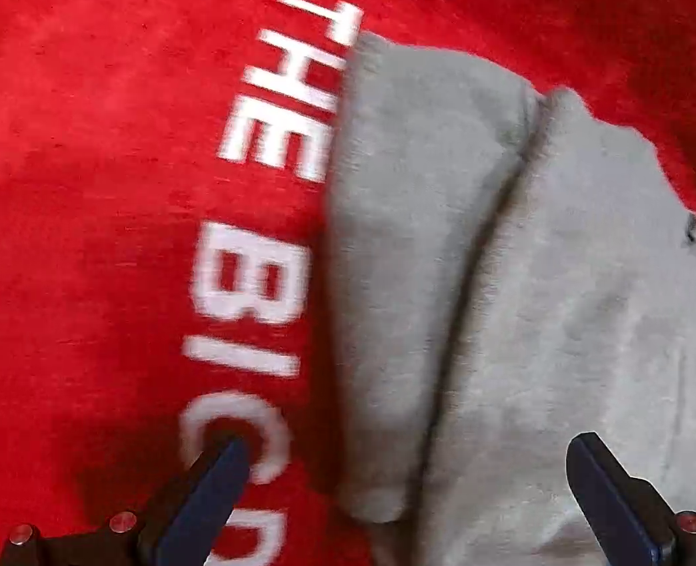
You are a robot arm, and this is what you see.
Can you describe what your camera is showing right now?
I see a grey, folded piece of fabric lying on a red cloth with white lettering, with the two dark fingers of my gripper at the bottom edge.
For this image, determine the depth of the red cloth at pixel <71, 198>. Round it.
11 centimetres or so.
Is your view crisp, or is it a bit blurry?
It's a bit soft and blurry, without much fine detail.
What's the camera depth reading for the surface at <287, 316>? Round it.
That's 13 centimetres.
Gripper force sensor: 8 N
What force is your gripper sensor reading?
It's reading 8 N.
